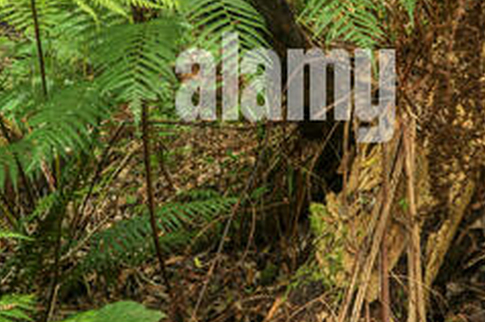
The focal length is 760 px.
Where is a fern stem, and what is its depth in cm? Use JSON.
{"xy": [151, 198], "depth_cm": 195.6}
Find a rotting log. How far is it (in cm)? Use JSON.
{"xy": [390, 235], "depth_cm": 187.4}
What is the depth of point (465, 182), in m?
1.964
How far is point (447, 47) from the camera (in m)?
1.764
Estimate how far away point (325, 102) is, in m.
2.186
